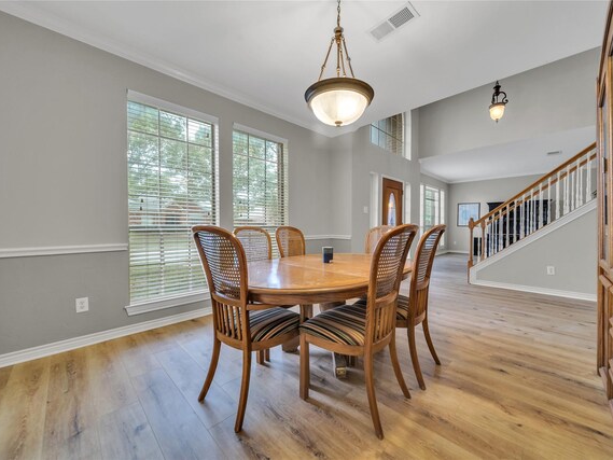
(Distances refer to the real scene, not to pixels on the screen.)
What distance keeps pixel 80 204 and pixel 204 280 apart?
4.36 feet

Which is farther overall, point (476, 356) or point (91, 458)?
point (476, 356)

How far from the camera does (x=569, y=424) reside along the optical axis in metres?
1.22

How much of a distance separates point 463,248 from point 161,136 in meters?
9.31

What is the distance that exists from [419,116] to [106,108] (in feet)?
20.2

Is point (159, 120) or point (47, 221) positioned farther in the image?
point (159, 120)

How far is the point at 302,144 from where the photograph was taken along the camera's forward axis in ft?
13.2

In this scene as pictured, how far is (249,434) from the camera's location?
1248 millimetres

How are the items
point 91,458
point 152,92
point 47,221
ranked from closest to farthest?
point 91,458 → point 47,221 → point 152,92

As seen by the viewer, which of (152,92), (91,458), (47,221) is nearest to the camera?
(91,458)

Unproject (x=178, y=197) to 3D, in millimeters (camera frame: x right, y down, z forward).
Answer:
(-1335, -338, 2773)

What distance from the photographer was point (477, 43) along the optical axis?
2211mm

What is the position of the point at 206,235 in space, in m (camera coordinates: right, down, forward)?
(-0.49, 0.03, 1.29)

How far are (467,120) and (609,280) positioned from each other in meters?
5.24

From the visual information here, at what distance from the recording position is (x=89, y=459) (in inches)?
45.4

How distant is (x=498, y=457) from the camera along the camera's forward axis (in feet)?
3.49

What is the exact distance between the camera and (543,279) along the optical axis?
3.57 metres

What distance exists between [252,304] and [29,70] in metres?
2.49

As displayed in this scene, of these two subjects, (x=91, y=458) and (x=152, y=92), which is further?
(x=152, y=92)

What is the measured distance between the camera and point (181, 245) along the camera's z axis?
2817 millimetres

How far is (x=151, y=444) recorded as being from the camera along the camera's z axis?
1220 mm

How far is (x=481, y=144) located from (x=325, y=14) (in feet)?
15.5

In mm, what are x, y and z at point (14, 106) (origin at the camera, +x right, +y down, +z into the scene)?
(-2126, -906, 1988)
